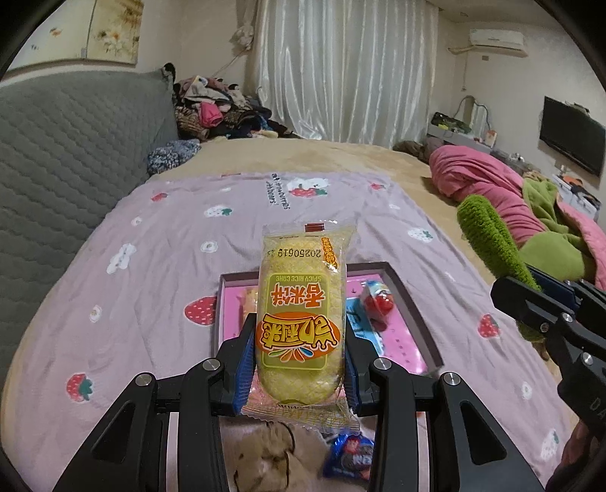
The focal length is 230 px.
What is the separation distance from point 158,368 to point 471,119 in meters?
3.991

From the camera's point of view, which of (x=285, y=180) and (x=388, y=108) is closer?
(x=285, y=180)

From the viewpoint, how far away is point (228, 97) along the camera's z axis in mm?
1427

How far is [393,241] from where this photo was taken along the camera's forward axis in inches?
20.01

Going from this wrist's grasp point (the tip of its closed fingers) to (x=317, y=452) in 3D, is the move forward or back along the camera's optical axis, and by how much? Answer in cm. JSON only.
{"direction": "forward", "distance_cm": 4.3}

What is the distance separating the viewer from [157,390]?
6.3 centimetres

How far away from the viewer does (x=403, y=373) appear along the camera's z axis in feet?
0.229

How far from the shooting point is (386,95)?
6.791 ft

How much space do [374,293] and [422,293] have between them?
0.460 feet

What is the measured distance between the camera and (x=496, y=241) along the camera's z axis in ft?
0.293

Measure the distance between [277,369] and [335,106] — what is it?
2605mm

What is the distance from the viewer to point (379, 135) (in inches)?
94.26

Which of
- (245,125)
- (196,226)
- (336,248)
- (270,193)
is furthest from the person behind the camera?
(245,125)

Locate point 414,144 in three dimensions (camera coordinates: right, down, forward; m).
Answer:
(0.826, -0.828, 1.389)

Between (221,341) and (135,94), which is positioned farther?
(135,94)

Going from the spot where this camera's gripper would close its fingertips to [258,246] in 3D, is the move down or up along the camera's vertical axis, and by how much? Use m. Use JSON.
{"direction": "up", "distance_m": 0.061}

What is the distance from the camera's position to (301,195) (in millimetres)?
660

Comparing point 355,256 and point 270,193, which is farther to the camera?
point 270,193

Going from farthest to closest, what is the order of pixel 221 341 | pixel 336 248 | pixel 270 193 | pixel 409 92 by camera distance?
pixel 409 92
pixel 270 193
pixel 221 341
pixel 336 248

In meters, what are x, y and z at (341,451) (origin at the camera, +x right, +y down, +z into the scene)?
(0.046, 0.211, 0.190)

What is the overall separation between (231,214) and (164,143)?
0.954 meters

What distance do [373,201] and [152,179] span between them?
89.9 cm

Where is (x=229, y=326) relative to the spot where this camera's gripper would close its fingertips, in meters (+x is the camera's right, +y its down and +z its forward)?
(-0.104, 0.065, 0.198)

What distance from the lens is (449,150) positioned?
2.427 feet

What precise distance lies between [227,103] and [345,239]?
181.9 cm

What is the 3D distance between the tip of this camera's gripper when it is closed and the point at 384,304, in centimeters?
23.1

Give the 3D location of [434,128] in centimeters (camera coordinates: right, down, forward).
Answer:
(170.1, -164.2, 224.1)
